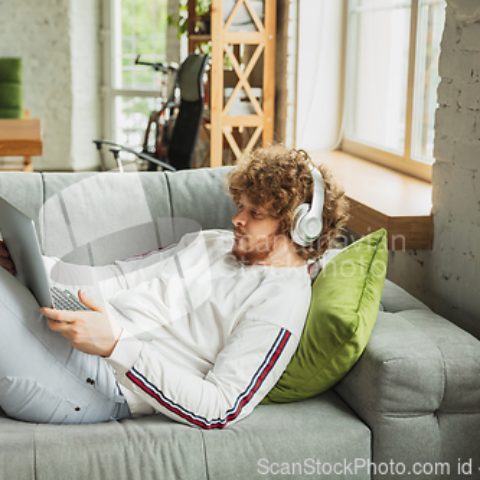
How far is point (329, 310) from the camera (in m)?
1.420
